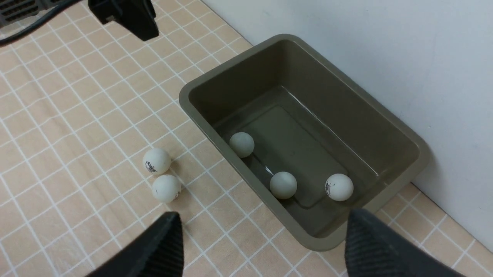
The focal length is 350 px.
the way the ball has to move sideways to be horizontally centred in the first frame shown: left.
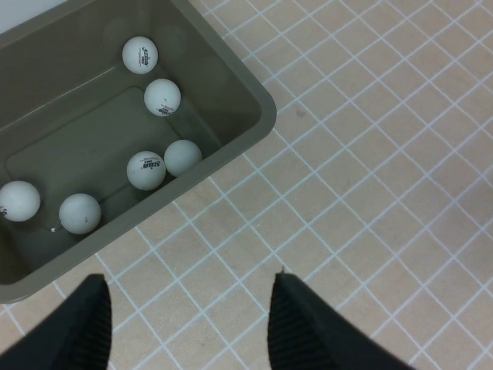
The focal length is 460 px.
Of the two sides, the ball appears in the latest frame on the left.
